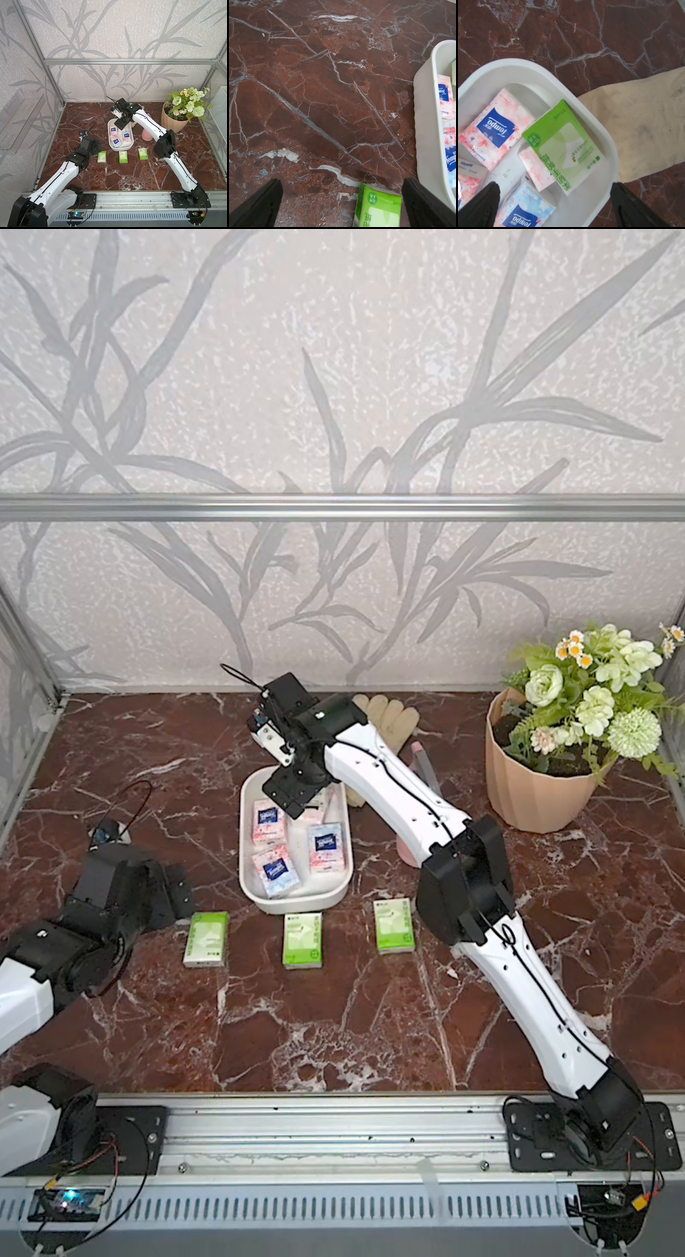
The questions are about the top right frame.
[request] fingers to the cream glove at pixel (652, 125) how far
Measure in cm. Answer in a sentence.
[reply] I'd put it at 18.3 centimeters.
